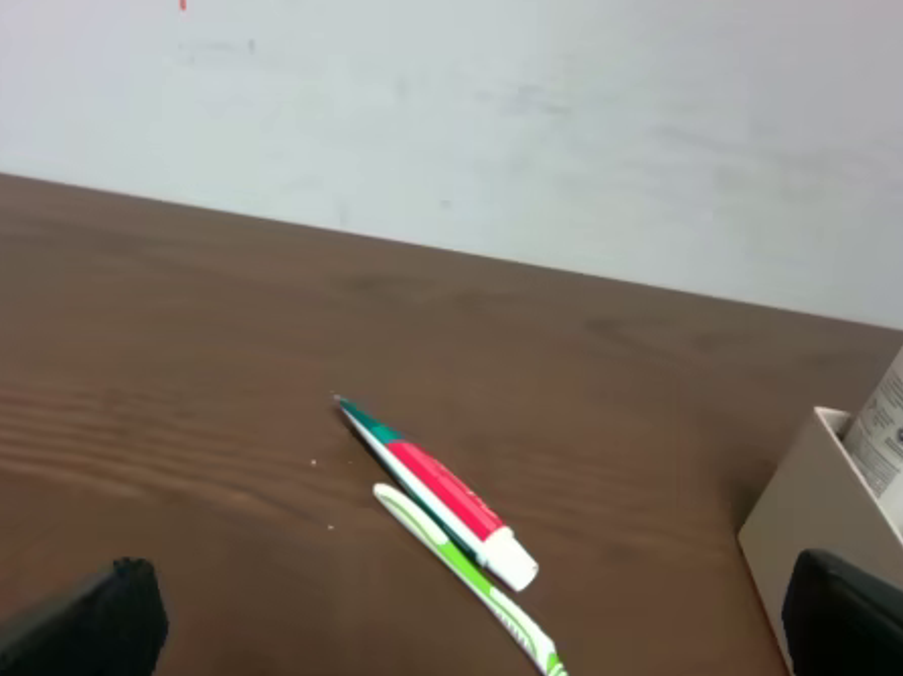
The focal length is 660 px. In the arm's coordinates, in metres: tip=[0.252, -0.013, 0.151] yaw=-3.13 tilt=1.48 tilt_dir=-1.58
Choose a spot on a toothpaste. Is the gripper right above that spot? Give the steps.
Toothpaste: at (442, 494)
Spot straight below the gripper: below the image
Gap right in the image: about 0.024 m
Gap up in the image: about 0.175 m
Image right, in the arm's axes = (cos(yaw), sin(yaw)) = (cos(-3.13), sin(-3.13)) = (-1.000, -0.012)
Image up, in the arm's axes = (-sin(yaw), cos(yaw)) = (0.012, -1.000)
Move = gap right * image right + gap up * image up = 0.024 * (-1.000, -0.012) + 0.175 * (0.012, -1.000) = (-0.022, -0.175) m
Goal = tip + move = (0.252, -0.013) + (-0.022, -0.175) = (0.230, -0.188) m
Length of the move = sqrt((-0.022)^2 + (-0.175)^2) = 0.176 m
Lined up (within 0.02 m)? 0.176 >= 0.02, so no
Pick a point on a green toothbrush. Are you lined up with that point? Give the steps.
Green toothbrush: at (537, 644)
Spot straight below the gripper: below the image
Gap right in the image: about 0.068 m
Gap up in the image: about 0.107 m
Image right, in the arm's axes = (cos(yaw), sin(yaw)) = (cos(-3.13), sin(-3.13)) = (-1.000, -0.012)
Image up, in the arm's axes = (-sin(yaw), cos(yaw)) = (0.012, -1.000)
Move = gap right * image right + gap up * image up = 0.068 * (-1.000, -0.012) + 0.107 * (0.012, -1.000) = (-0.067, -0.108) m
Goal = tip + move = (0.252, -0.013) + (-0.067, -0.108) = (0.185, -0.121) m
Length of the move = sqrt((-0.067)^2 + (-0.108)^2) = 0.127 m
Lined up (within 0.02 m)? 0.127 >= 0.02, so no
